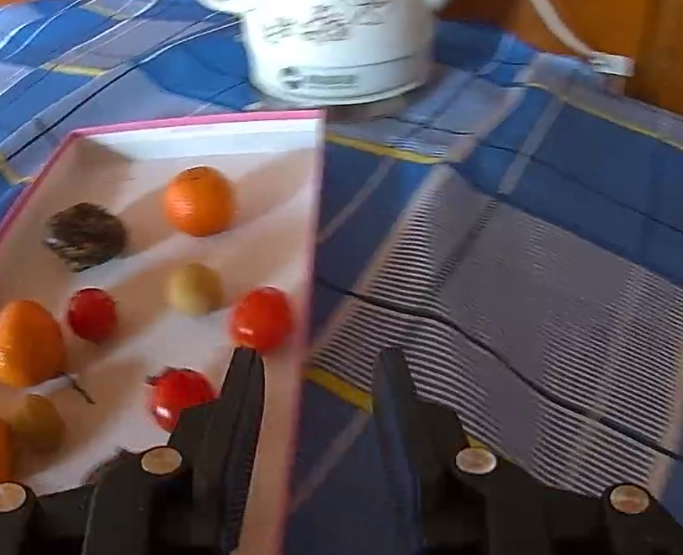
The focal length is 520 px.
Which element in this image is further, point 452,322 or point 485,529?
point 452,322

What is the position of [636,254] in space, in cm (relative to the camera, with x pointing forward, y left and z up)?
(26.9, -17.3, 1.0)

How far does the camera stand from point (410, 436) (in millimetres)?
89

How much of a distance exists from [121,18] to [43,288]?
1.639 ft

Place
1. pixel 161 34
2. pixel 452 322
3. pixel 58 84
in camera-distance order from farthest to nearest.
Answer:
pixel 161 34, pixel 58 84, pixel 452 322

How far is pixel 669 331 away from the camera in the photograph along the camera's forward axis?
0.233 m

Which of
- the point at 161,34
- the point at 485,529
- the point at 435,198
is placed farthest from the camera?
the point at 161,34

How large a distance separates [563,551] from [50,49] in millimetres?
719

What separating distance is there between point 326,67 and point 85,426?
274 mm

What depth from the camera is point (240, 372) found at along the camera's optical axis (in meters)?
0.108

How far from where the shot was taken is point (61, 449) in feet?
0.645

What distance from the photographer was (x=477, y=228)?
0.914ft

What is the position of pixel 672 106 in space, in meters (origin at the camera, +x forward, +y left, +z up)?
(0.399, -0.317, 0.153)

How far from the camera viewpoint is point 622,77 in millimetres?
392

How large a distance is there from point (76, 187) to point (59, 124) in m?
0.091

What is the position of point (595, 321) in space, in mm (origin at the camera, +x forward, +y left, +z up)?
(240, -128, -25)

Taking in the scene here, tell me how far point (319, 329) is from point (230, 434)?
0.157 m

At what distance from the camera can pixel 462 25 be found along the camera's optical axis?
46.5 centimetres

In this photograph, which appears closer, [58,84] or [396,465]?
[396,465]

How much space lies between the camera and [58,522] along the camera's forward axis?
0.215 feet

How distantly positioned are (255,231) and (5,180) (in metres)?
0.221

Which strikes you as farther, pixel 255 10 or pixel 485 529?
pixel 255 10

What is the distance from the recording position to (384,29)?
32.4cm
